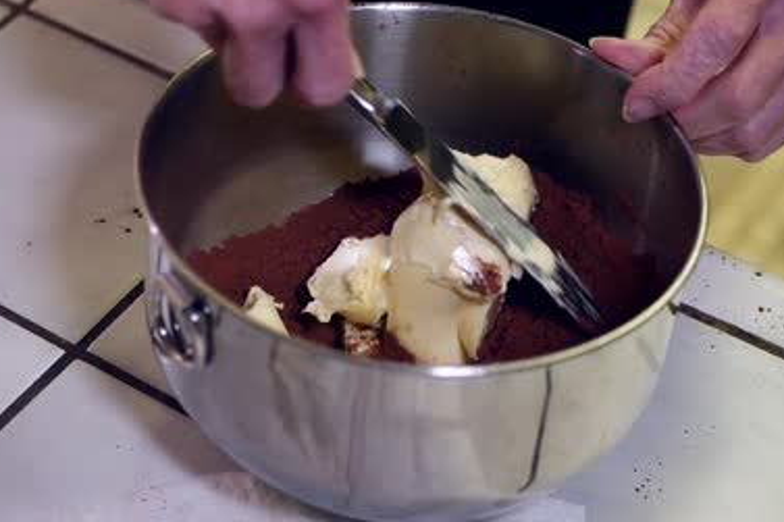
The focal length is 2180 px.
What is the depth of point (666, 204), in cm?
91.5
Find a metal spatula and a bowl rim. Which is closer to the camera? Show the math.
Metal spatula: pixel (479, 202), depth ≈ 88.3 cm
Bowl rim: pixel (433, 369), depth ≈ 78.4 cm
Compare the depths: 78.4 < 88.3
Answer: bowl rim
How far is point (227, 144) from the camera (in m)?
0.961
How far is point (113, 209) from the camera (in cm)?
106.5
